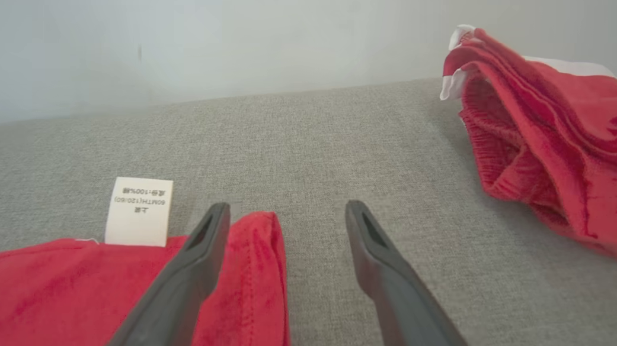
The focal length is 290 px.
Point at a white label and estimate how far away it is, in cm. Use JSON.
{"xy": [140, 199], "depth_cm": 13.7}
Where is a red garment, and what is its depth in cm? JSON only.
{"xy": [25, 308], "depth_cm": 12.3}
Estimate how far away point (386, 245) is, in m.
0.087
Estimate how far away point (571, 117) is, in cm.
12.0
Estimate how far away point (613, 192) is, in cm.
10.9
